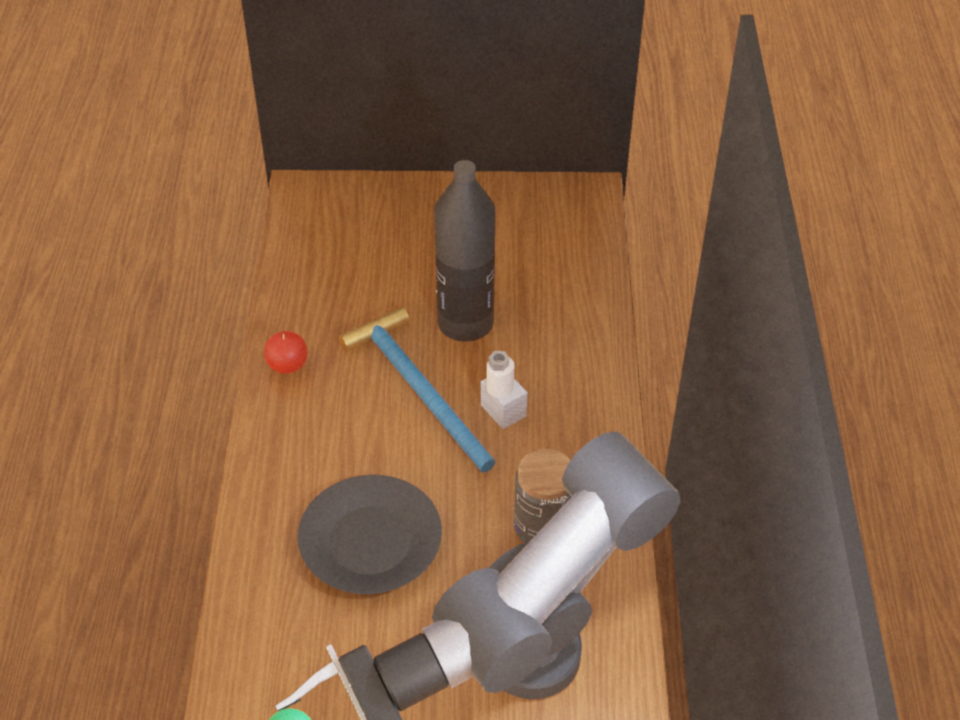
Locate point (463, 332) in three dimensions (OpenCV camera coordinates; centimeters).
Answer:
(-2.5, -4.2, 215.4)

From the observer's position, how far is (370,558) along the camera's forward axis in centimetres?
190.2

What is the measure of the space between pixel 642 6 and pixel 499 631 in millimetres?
1076

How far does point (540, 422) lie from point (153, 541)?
122.2 cm

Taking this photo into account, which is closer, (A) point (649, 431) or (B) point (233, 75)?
(A) point (649, 431)

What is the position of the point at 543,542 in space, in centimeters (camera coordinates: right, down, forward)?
(7.2, 20.7, 160.7)

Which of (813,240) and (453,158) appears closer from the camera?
(453,158)

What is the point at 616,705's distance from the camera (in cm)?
176.3

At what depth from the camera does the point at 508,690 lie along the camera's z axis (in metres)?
1.763

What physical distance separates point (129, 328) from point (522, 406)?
1605 mm

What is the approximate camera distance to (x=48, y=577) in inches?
114.43

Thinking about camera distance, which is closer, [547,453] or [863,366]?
[547,453]

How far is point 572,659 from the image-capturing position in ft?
5.794

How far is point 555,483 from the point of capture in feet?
6.016

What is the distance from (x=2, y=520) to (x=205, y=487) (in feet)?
1.403

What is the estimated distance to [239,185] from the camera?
371.1 cm

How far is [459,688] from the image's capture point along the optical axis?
177.8cm
